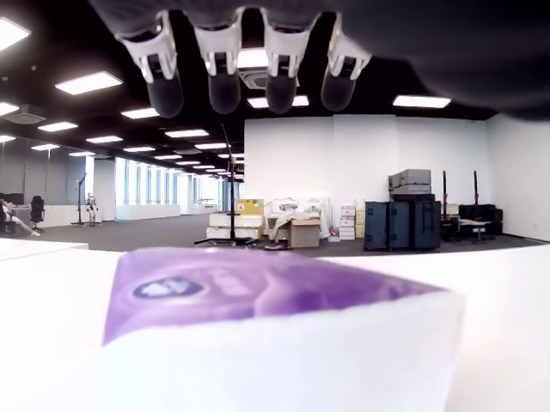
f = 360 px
1. Is pixel [479, 275] at less than 0.18 meters from the camera? (Y/N)
N
2. Find the distance between pixel [12, 256] and the camera. [metres] No need to be exact. Answer in a sentence.
The range from the camera to pixel [12, 256] is 0.48 meters.
3. Need depth of pixel [535, 256] from the camera. [metres] No need to be exact. Answer in a sentence.
The range from the camera to pixel [535, 256] is 0.49 meters.
4. distance camera pixel [47, 262]
[metres] No need to be exact. Answer in a sentence.
The distance from the camera to pixel [47, 262] comes out to 0.49 meters.
